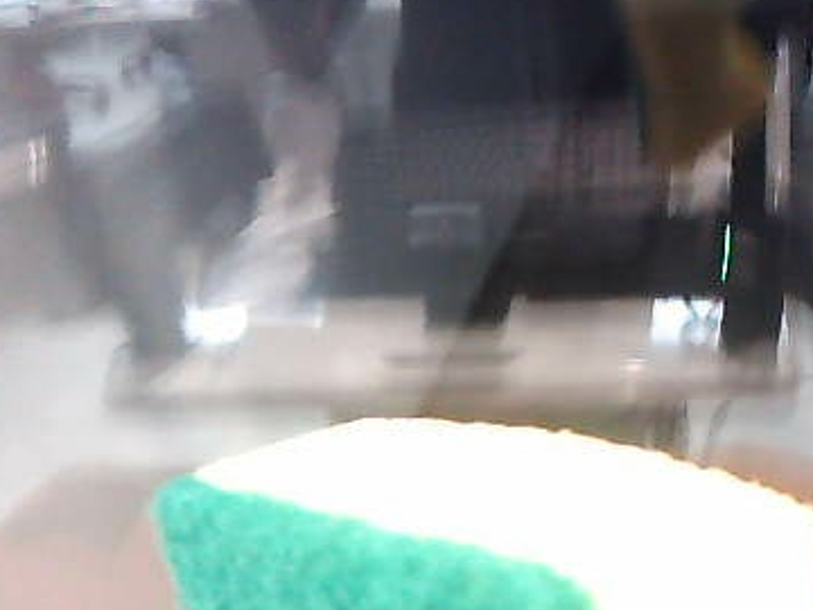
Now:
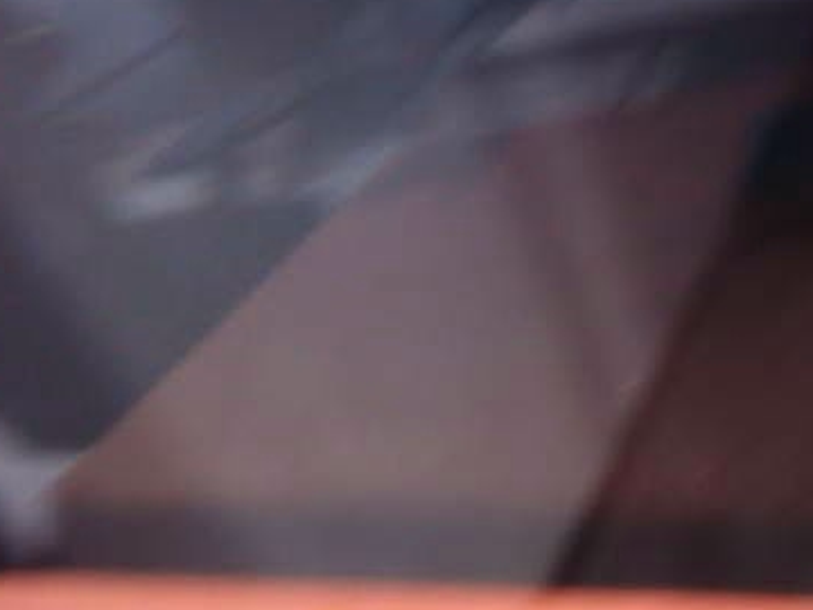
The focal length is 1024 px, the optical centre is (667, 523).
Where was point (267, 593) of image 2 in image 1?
out of view
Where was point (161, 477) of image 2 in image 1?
out of view
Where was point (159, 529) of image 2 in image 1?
out of view
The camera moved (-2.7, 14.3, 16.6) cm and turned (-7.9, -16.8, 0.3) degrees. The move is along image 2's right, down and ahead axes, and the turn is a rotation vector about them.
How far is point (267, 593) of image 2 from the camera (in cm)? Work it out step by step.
In image 1: out of view, so can't triangulate
Depth by eye ≈ 49.5 cm
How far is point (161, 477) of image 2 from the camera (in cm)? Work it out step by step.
In image 1: out of view, so can't triangulate
Depth by eye ≈ 59.9 cm
